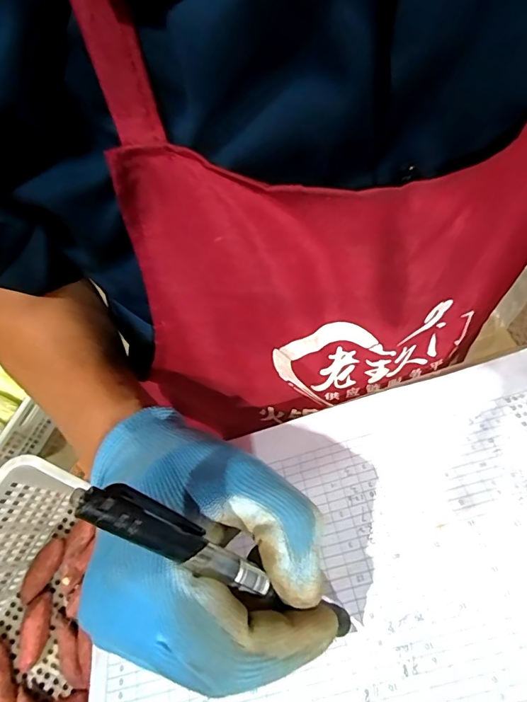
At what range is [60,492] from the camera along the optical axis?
1002 millimetres

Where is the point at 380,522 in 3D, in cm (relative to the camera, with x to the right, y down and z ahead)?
(6.2, 9.2, 23.2)

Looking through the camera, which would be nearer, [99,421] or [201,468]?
[201,468]

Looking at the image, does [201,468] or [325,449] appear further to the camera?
[325,449]

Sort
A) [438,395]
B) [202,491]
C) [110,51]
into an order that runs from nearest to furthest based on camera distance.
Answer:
[110,51]
[202,491]
[438,395]

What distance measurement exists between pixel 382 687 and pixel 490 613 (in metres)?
0.058

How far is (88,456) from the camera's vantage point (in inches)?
9.62

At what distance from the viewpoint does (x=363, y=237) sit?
18.8 centimetres

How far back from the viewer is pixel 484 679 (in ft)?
0.600

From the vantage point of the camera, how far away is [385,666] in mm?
194

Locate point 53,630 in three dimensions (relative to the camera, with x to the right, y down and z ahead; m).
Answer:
(-0.472, 0.630, 0.974)

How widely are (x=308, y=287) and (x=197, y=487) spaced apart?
0.111 meters

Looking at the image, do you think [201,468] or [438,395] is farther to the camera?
[438,395]

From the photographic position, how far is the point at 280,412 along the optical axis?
1.051 feet

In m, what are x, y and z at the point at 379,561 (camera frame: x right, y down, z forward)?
(0.059, 0.107, 0.221)

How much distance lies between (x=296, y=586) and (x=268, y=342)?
5.27 inches

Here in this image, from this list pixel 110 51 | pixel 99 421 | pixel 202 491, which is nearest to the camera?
pixel 110 51

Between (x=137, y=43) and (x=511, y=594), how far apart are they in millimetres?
272

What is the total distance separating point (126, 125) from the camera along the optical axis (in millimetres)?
168

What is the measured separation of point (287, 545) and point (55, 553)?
3.409 feet

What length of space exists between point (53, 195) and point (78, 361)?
0.409ft

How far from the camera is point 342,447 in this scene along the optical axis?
0.864ft

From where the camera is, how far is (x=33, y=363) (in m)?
0.296
